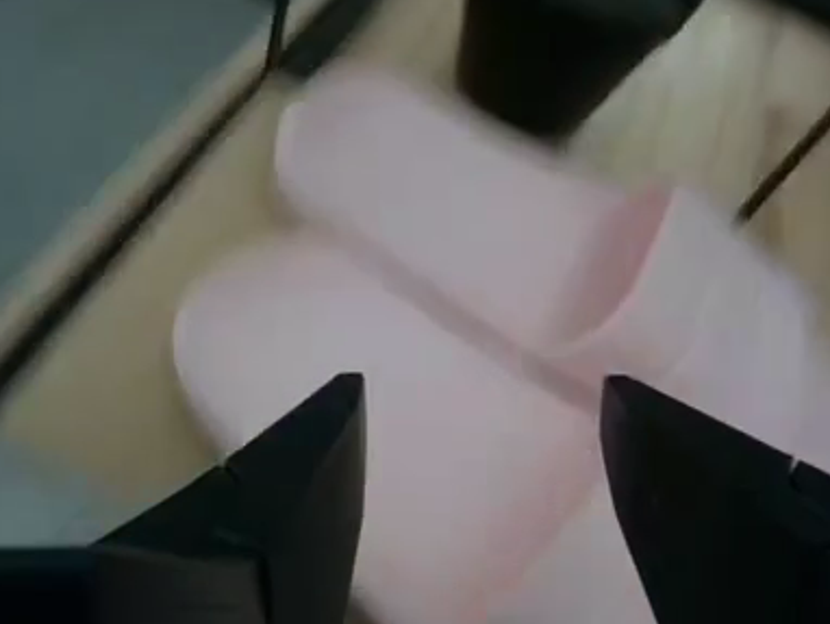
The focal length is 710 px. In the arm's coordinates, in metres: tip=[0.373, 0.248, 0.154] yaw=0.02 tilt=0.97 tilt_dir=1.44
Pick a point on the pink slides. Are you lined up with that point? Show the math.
Pink slides: pixel (548, 329)
Going straight down, the gripper lands at: (379, 571)
Gap right in the image ≈ 0.048 m
Gap up in the image ≈ 0.070 m
Image right, in the arm's axes = (cos(yaw), sin(yaw)) = (cos(0.02), sin(0.02)) = (1.000, 0.020)
Image up, in the arm's axes = (-sin(yaw), cos(yaw)) = (-0.020, 1.000)
Move = gap right × image right + gap up × image up = 0.048 × (1.000, 0.020) + 0.070 × (-0.020, 1.000) = (0.047, 0.071) m
Target = tip + move = (0.373, 0.248) + (0.047, 0.071) = (0.420, 0.319) m
Length of the move = √(0.047² + 0.071²) = 0.085 m
Lined up (within 0.02 m)? 0.085 ≥ 0.02, so no
